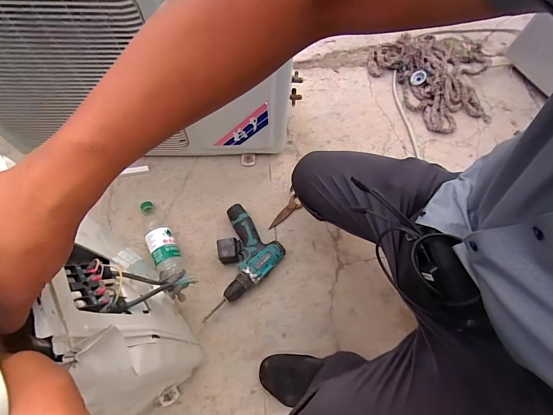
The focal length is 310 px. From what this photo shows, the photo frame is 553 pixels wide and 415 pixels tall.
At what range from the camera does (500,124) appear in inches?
40.95

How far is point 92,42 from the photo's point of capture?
577 mm

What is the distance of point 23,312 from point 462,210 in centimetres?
50.8

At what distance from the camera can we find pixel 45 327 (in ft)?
0.829

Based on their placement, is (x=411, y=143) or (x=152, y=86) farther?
(x=411, y=143)

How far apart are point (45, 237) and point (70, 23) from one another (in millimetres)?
516

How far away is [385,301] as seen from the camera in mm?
783

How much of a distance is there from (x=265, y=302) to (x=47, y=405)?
1.983ft

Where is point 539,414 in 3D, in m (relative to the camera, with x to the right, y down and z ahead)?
(0.290, 0.228, 0.337)

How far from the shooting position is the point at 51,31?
0.555 metres

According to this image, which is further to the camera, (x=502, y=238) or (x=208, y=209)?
(x=208, y=209)

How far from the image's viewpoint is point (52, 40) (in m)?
0.573

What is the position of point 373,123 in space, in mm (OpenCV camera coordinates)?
(323, -277, 1020)

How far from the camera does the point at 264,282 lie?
0.786 meters

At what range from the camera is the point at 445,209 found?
45.3cm

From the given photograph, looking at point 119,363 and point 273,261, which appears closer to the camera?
point 119,363

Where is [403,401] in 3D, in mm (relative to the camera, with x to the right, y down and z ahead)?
(124, 189, 300)

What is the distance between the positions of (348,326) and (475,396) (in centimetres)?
43.8

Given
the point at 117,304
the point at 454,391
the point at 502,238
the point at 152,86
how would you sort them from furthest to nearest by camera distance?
the point at 117,304, the point at 454,391, the point at 502,238, the point at 152,86

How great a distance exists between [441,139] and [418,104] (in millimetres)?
151

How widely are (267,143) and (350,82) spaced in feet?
1.347

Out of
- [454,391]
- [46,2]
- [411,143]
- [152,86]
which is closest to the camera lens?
[152,86]

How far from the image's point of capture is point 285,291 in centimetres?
78.3
